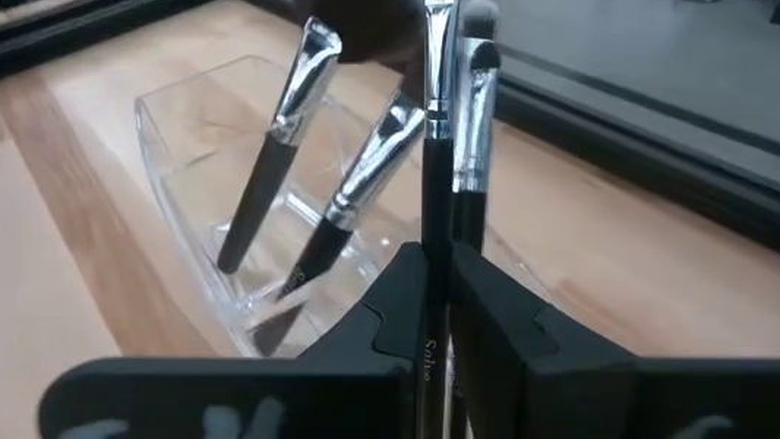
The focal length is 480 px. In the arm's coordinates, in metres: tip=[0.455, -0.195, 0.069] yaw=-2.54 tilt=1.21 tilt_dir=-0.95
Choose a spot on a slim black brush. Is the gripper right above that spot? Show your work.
Slim black brush: pixel (436, 103)
Spot straight below the gripper: (435, 261)
Error right in the picture ≈ 0.001 m
Error up in the picture ≈ 0.020 m
Picture right, in the arm's axes = (cos(yaw), sin(yaw)) = (cos(-2.54), sin(-2.54)) = (-0.824, -0.566)
Picture up, in the arm's axes = (-sin(yaw), cos(yaw)) = (0.566, -0.824)
Move = error right × picture right + error up × picture up = 0.001 × (-0.824, -0.566) + 0.020 × (0.566, -0.824) = (0.010, -0.017) m
Goal = tip + move = (0.455, -0.195) + (0.010, -0.017) = (0.465, -0.212) m
Length of the move = √(0.010² + (-0.017)²) = 0.01972 m
Lined up (within 0.02 m)? 0.01972 < 0.02, so yes
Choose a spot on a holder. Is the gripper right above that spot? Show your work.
Holder: pixel (185, 190)
Spot straight below the gripper: (435, 261)
Error right in the picture ≈ -0.127 m
Error up in the picture ≈ 0.120 m
Picture right, in the arm's axes = (cos(yaw), sin(yaw)) = (cos(-2.54), sin(-2.54)) = (-0.824, -0.566)
Picture up, in the arm's axes = (-sin(yaw), cos(yaw)) = (0.566, -0.824)
Move = error right × picture right + error up × picture up = -0.127 × (-0.824, -0.566) + 0.120 × (0.566, -0.824) = (0.173, -0.027) m
Goal = tip + move = (0.455, -0.195) + (0.173, -0.027) = (0.628, -0.222) m
Length of the move = √(0.173² + (-0.027)²) = 0.175 m
Lined up (within 0.02 m)? 0.175 ≥ 0.02, so no
